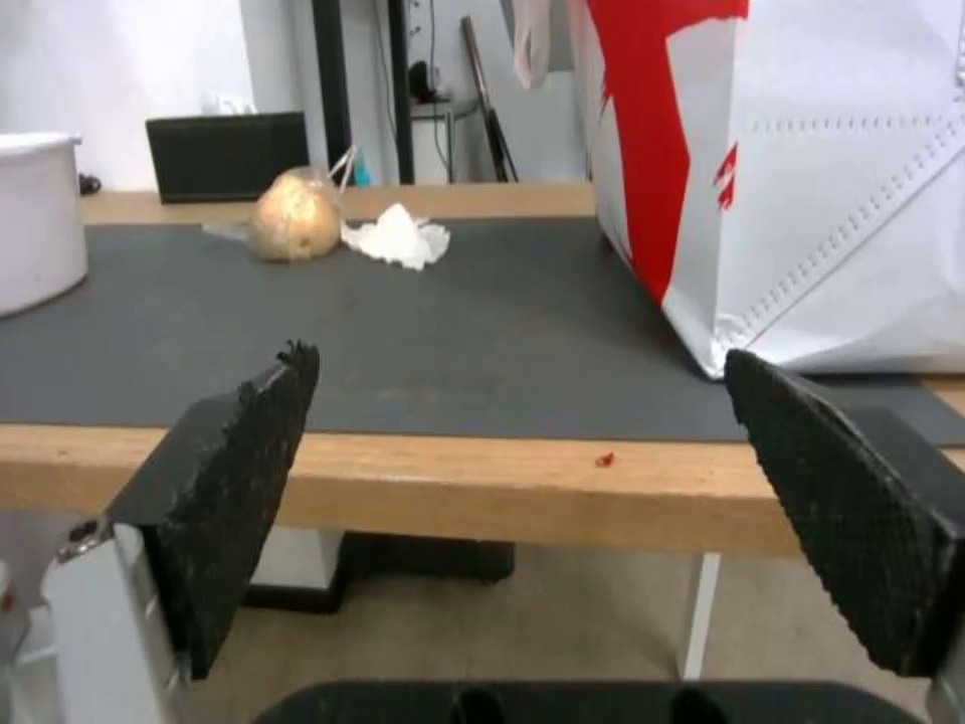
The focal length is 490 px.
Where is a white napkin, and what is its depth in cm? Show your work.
Pixel: (403, 239)
Edges: (384, 260), (406, 210)
Apparent size = √((406 - 384)² + (260 - 210)²) = 55 px
Actual size ≈ 5.5 cm
Distance = focal length · actual size / apparent size = 490 · 5.5 / 55 = 49.0 cm
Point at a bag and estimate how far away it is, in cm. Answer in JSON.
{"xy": [775, 142], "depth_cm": 23.0}
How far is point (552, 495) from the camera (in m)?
0.22
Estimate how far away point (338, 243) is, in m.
0.53
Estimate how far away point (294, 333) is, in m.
0.36
